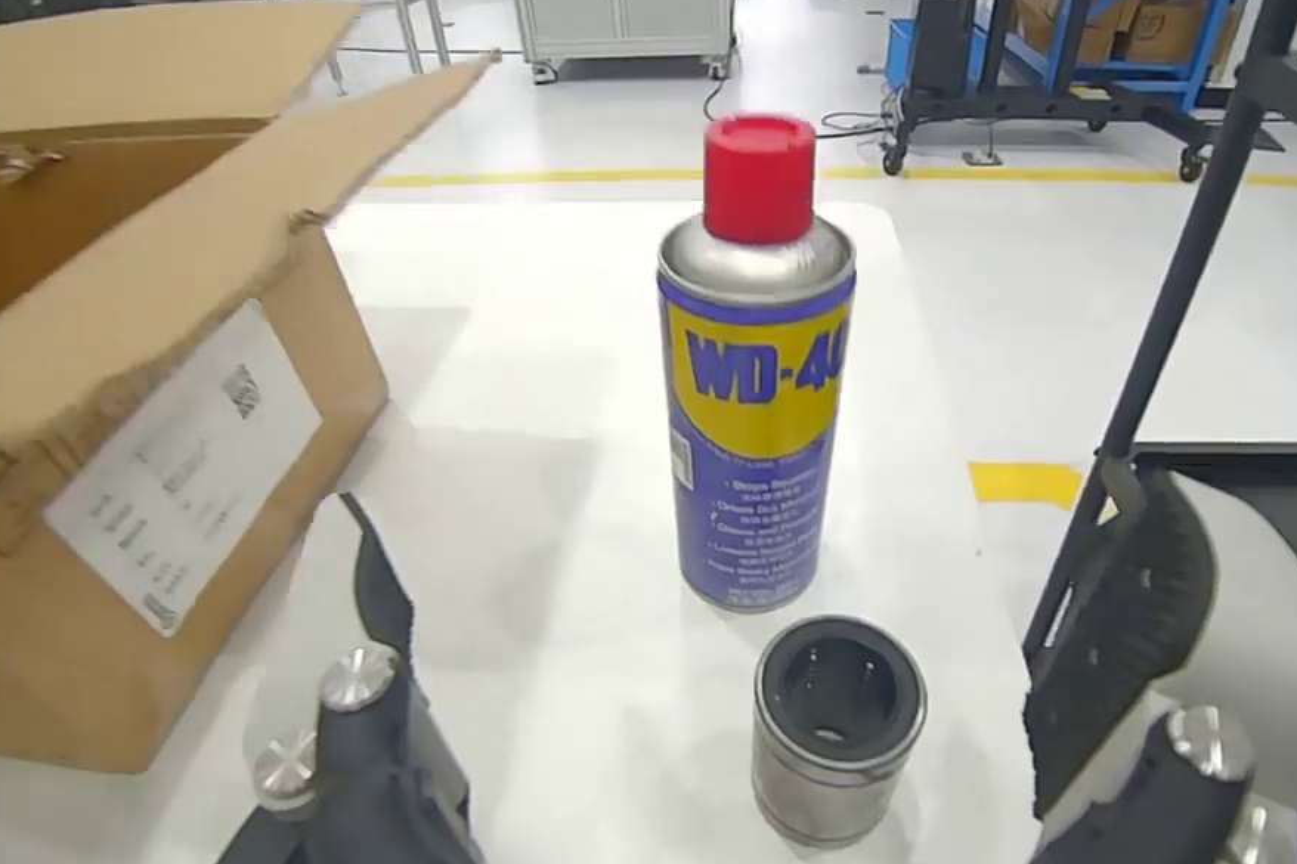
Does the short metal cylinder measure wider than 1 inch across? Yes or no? Yes.
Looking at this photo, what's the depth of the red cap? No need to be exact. 8 inches.
